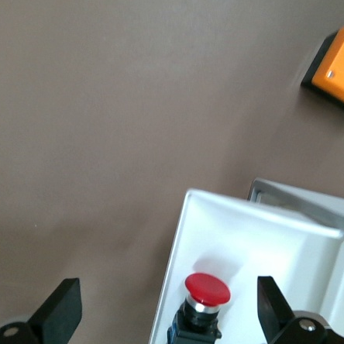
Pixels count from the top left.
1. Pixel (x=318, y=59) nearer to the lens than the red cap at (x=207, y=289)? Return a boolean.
false
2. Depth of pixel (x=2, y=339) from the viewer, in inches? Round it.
4 in or so.
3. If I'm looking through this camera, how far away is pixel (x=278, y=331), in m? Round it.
I'd estimate 0.11 m.
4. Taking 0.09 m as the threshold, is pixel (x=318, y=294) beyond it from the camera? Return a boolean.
true
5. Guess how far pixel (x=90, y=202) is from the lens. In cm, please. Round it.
The camera is 40 cm from pixel (x=90, y=202).
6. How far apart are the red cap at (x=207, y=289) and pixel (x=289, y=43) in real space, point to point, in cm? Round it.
approx 32 cm
